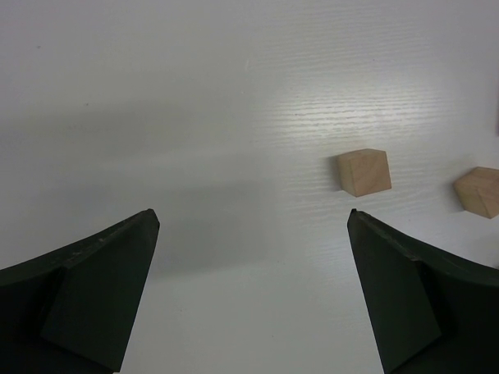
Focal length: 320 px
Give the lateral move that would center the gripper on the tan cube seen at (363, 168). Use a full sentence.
The side-to-side move that centers the gripper on the tan cube seen at (363, 168) is 3 inches right.
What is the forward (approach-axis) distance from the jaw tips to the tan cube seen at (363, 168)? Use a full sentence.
In the pointing direction, the distance still to close between the jaws and the tan cube seen at (363, 168) is 3 inches.
